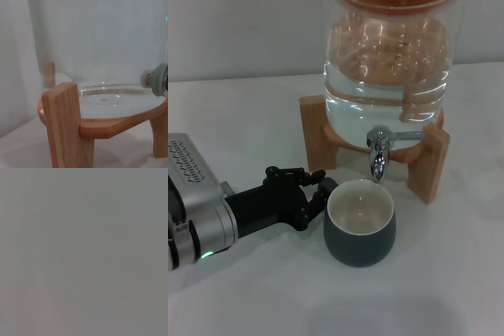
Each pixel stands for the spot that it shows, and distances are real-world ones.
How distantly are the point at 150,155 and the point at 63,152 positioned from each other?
17.1 cm

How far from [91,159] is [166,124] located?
11.4cm

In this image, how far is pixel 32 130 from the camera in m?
0.39

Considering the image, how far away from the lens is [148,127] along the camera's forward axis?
1.209 ft

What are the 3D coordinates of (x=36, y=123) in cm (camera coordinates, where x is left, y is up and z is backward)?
(9.2, -7.7, -41.6)

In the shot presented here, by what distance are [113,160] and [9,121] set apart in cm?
21.0

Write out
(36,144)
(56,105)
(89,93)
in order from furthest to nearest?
(36,144) > (89,93) > (56,105)

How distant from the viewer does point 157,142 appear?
28.3cm

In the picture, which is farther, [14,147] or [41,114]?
[14,147]

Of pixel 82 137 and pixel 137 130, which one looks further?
pixel 137 130

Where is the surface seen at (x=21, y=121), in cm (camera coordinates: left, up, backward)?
(12.2, -7.3, -42.5)

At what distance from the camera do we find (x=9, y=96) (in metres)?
0.40

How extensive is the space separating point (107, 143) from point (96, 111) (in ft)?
0.47

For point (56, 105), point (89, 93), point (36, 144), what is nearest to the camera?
point (56, 105)

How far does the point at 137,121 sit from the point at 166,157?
5.03 inches

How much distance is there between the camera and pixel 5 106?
391 mm

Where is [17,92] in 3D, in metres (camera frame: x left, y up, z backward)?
(0.125, -0.017, -0.409)

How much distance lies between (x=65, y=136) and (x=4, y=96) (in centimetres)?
24.9

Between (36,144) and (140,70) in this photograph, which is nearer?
(140,70)

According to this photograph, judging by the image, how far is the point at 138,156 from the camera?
0.30 m

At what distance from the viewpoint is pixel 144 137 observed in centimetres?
34.3

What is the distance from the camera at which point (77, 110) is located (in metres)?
0.19

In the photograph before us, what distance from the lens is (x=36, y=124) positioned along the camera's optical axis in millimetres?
414
